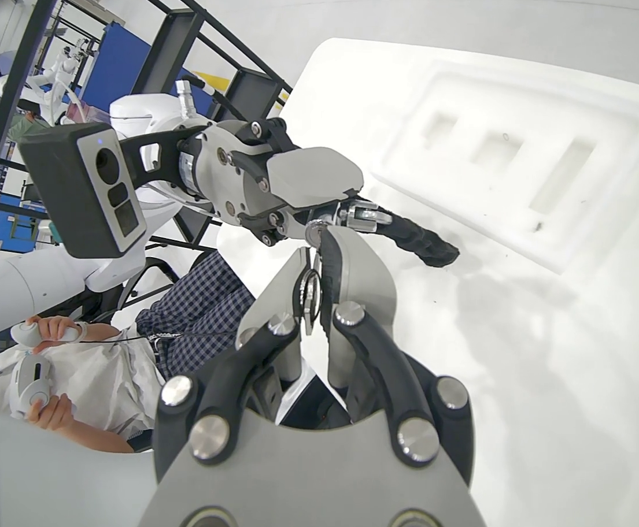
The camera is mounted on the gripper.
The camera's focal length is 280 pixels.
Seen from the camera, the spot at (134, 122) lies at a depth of 255 mm.
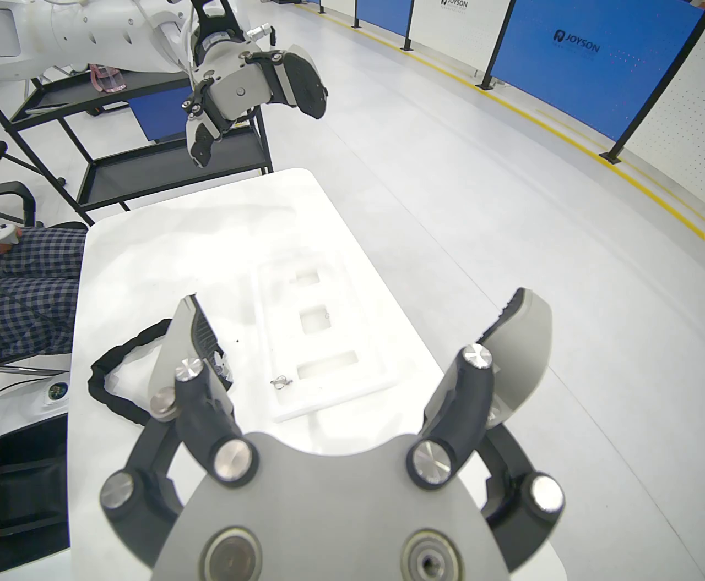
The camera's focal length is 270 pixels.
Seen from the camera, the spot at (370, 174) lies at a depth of 1760 mm.
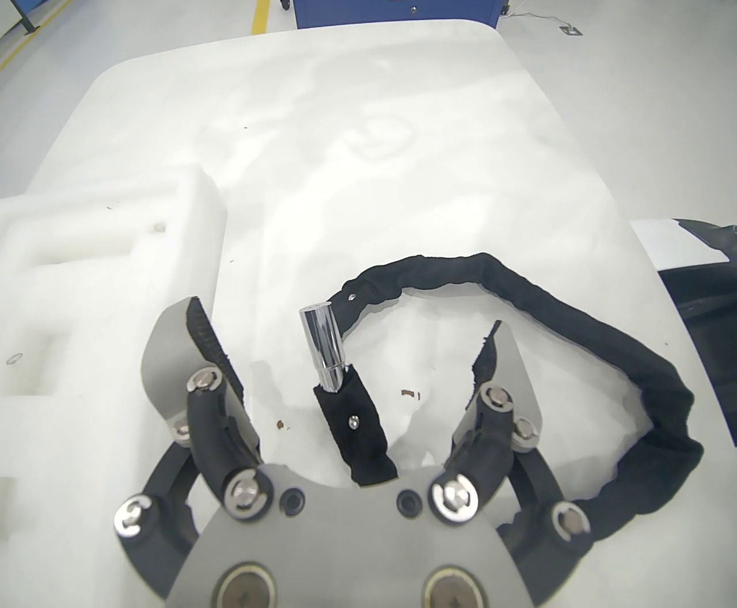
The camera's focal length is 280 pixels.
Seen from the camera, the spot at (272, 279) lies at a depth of 215 mm.
